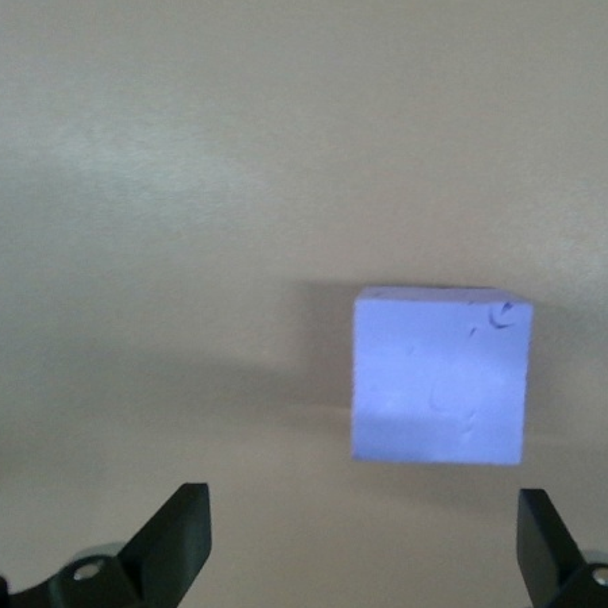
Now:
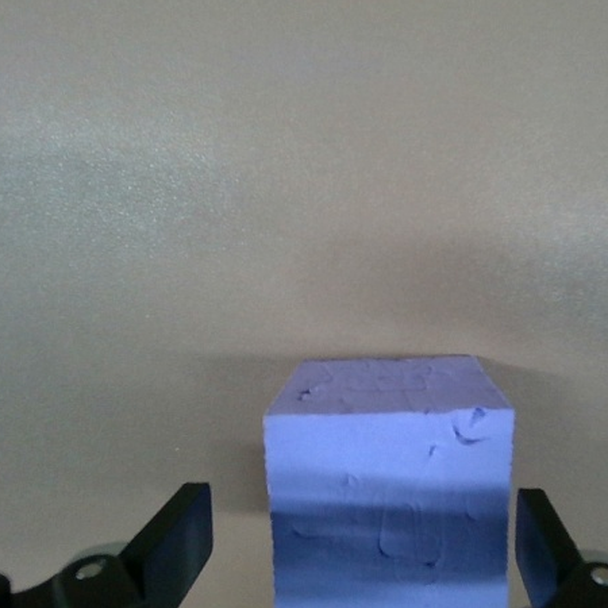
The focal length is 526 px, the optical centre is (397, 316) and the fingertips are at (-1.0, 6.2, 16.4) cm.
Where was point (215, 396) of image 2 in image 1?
[302, 312]
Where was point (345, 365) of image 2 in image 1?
[406, 287]
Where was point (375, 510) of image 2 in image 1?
[429, 373]
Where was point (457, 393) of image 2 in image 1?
[491, 296]
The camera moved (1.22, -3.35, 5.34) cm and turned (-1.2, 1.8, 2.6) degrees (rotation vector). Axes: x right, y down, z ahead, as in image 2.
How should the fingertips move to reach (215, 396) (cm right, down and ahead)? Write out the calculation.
Match in image 1: (302, 312)
Lens distortion: small
With the camera's turn undone = (302, 312) rotated by (1.2, -1.8, -2.6) degrees = (284, 306)
Shift in y = 306 - 396 = -90 px
Pixels from centre = 306 - 316 = -10 px
Depth = (focal length * move down - pixels from centre * move ahead) / shift = (526 * (-3.35) - (-10) * 5.34) / (-90) = (-1762.1 - (-53.4)) / (-90) = -1708.7 / (-90) = 19.0 cm
Right of the camera = (x - centre x) * depth / focal length = (215 - 397) * 19.0 / 526 = -6.6 cm
Down from the camera = (y - centre y) * depth / focal length = (396 - 316) * 19.0 / 526 = 2.9 cm
From the fingertips = (right, down, depth) - fingertips = (-6.6, 2.9, 19.0) - (-1.0, 6.2, 16.4) = (-5.6, -3.3, 2.6) cm
Between the fingers? no
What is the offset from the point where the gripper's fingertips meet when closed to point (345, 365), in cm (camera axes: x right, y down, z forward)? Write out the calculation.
Match in image 1: (406, 287)
Lens distortion: small
With the camera's turn undone = (406, 287) rotated by (1.2, -1.8, -2.6) degrees = (388, 276)
Shift in y = 276 - 365 = -89 px
Pixels from centre = 276 - 316 = -40 px
Depth = (focal length * move down - pixels from centre * move ahead) / shift = (526 * (-3.35) - (-40) * 5.34) / (-89) = (-1762.1 - (-213.6)) / (-89) = -1548.5 / (-89) = 17.4 cm
Right of the camera = (x - centre x) * depth / focal length = (345 - 397) * 17.4 / 526 = -1.7 cm
Down from the camera = (y - centre y) * depth / focal length = (365 - 316) * 17.4 / 526 = 1.6 cm
From the fingertips = (right, down, depth) - fingertips = (-1.7, 1.6, 17.4) - (-1.0, 6.2, 16.4) = (-0.7, -4.6, 1.0) cm
Between the fingers? no
